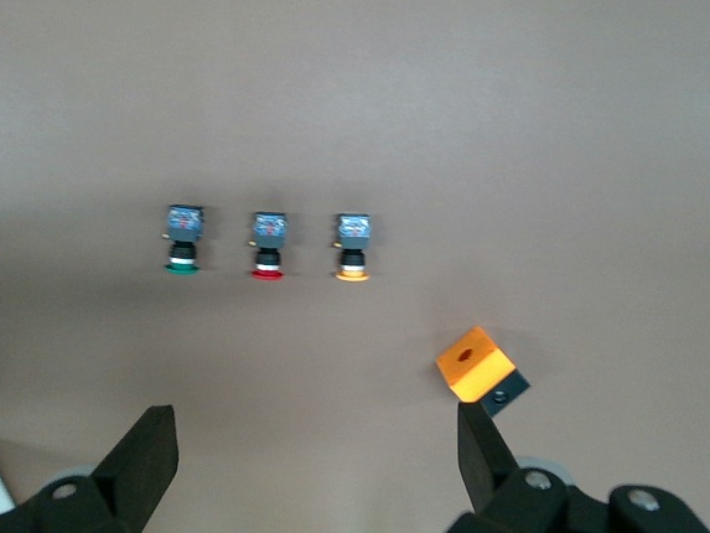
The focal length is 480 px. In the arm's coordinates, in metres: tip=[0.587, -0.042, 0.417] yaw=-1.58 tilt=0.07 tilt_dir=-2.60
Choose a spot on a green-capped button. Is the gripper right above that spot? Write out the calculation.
Green-capped button: at (181, 242)
Going straight down, the gripper lands at: (324, 227)
Gap right in the picture ≈ -0.165 m
Gap up in the picture ≈ -0.012 m
Picture right, in the arm's axes = (cos(yaw), sin(yaw)) = (cos(-1.58), sin(-1.58)) = (-0.009, -1.000)
Picture up, in the arm's axes = (-sin(yaw), cos(yaw)) = (1.000, -0.009)
Move = gap right × picture right + gap up × picture up = -0.165 × (-0.009, -1.000) + (-0.012) × (1.000, -0.009) = (-0.011, 0.165) m
Target = tip + move = (0.587, -0.042) + (-0.011, 0.165) = (0.576, 0.123) m
Length of the move = √((-0.011)² + 0.165²) = 0.165 m
Lined up (within 0.02 m)? 0.165 ≥ 0.02, so no
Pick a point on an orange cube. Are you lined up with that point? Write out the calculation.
Orange cube: at (476, 361)
Going straight down, the gripper lands at: (324, 227)
Gap right in the picture ≈ 0.173 m
Gap up in the picture ≈ -0.150 m
Picture right, in the arm's axes = (cos(yaw), sin(yaw)) = (cos(-1.58), sin(-1.58)) = (-0.009, -1.000)
Picture up, in the arm's axes = (-sin(yaw), cos(yaw)) = (1.000, -0.009)
Move = gap right × picture right + gap up × picture up = 0.173 × (-0.009, -1.000) + (-0.150) × (1.000, -0.009) = (-0.152, -0.172) m
Target = tip + move = (0.587, -0.042) + (-0.152, -0.172) = (0.435, -0.214) m
Length of the move = √((-0.152)² + (-0.172)²) = 0.230 m
Lined up (within 0.02 m)? 0.230 ≥ 0.02, so no
